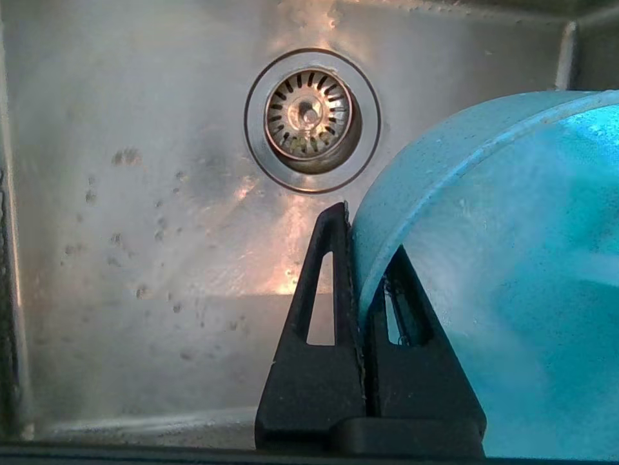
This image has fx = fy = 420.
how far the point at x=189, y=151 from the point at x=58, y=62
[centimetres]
Around 10.8 centimeters.
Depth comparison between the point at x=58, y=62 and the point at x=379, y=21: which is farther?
The point at x=379, y=21.
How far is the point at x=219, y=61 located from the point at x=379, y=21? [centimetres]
Around 13.7 centimeters.
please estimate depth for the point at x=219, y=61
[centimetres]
Around 33.1 centimeters.
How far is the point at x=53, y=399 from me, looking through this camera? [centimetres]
Around 34.3 centimeters.
